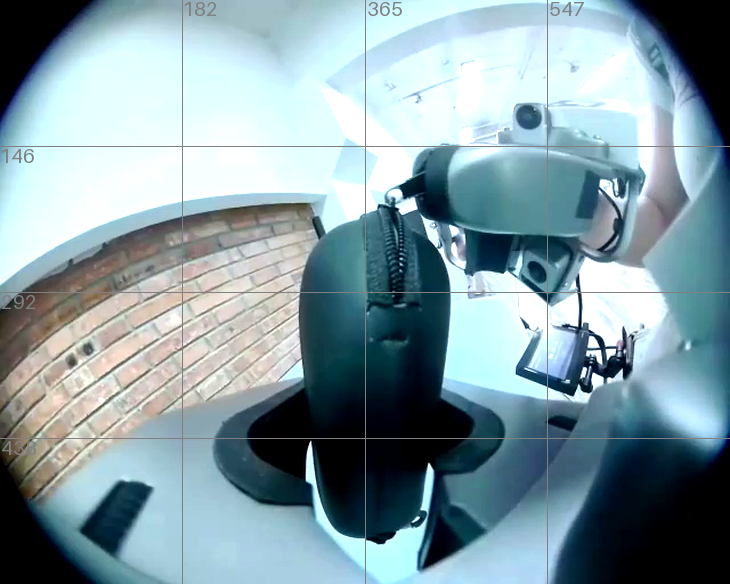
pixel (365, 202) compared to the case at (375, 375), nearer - the case at (375, 375)
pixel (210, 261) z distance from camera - 46.8 cm
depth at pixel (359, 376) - 6.2 cm
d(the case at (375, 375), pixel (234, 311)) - 63.8 cm
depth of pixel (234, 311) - 51.5 cm
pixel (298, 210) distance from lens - 82.3 cm
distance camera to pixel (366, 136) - 91.2 cm
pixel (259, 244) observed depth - 63.2 cm
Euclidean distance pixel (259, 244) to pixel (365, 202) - 72.0 cm
